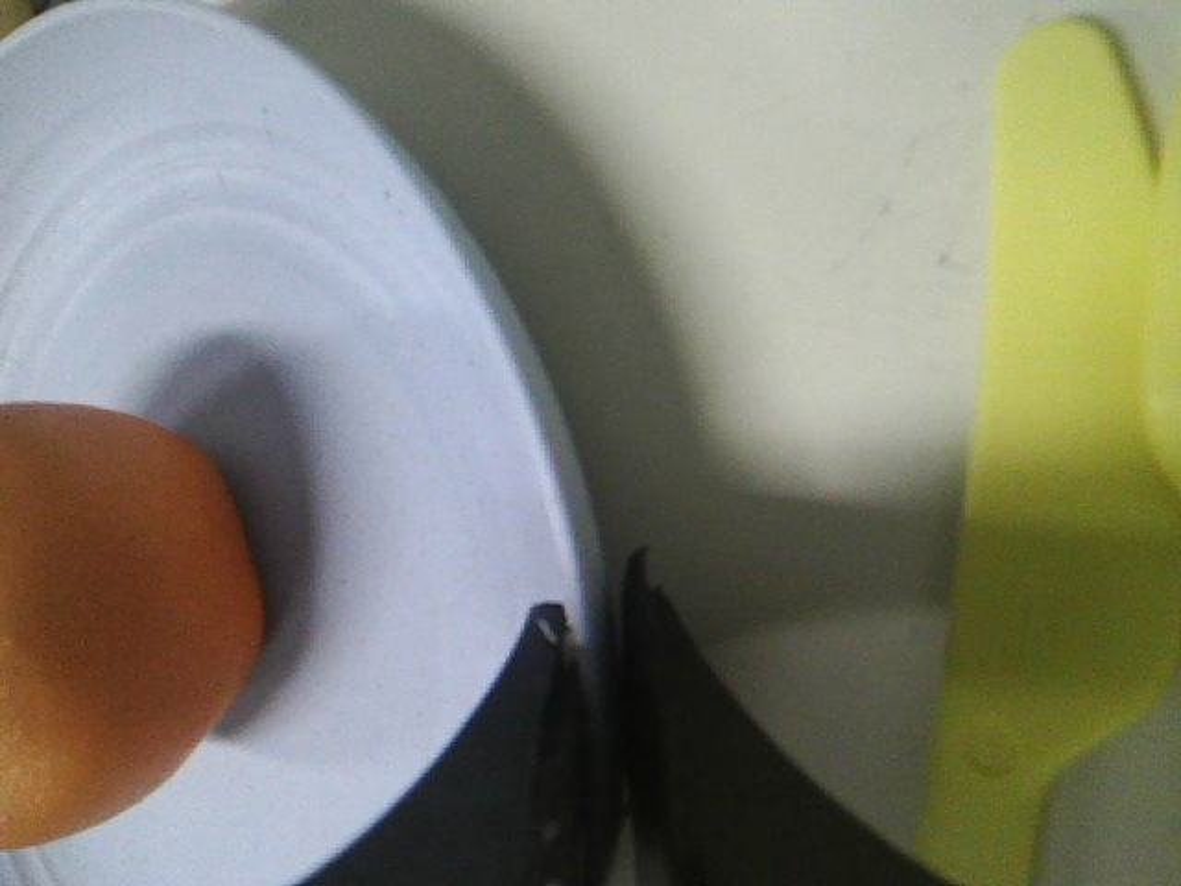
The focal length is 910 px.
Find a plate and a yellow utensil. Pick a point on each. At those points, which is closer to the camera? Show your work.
Plate: pixel (231, 266), depth ≈ 16.4 cm
Yellow utensil: pixel (1067, 567), depth ≈ 9.6 cm
Compare the depths: 9.6 < 16.4
Closer to the camera: yellow utensil
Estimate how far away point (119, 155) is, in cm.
17.1
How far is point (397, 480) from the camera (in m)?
0.146
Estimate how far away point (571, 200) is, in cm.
13.6
